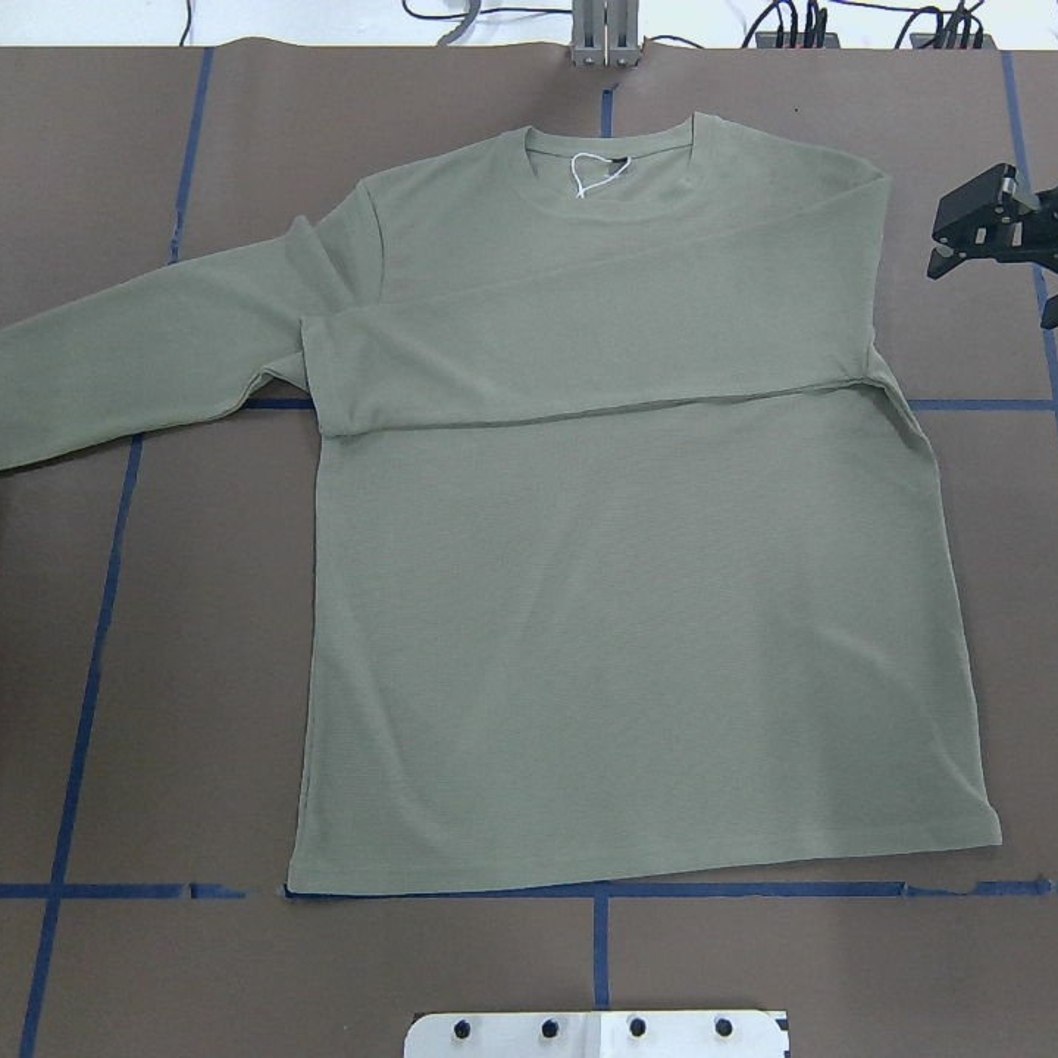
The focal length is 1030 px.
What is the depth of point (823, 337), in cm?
91.3
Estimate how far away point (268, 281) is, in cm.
93.3
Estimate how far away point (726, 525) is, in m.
0.86
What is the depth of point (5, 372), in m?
0.90
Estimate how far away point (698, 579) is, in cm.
84.4
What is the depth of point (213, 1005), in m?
0.73
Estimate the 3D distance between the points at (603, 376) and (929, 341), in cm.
29.7
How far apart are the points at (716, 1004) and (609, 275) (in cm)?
61.0
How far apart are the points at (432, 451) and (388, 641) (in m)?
0.17
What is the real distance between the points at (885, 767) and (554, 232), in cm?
55.8
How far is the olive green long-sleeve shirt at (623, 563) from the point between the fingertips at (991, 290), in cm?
35.0
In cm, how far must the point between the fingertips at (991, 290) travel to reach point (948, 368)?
22.1
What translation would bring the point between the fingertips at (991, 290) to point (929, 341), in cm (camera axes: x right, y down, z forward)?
2.4, -0.6, 22.6
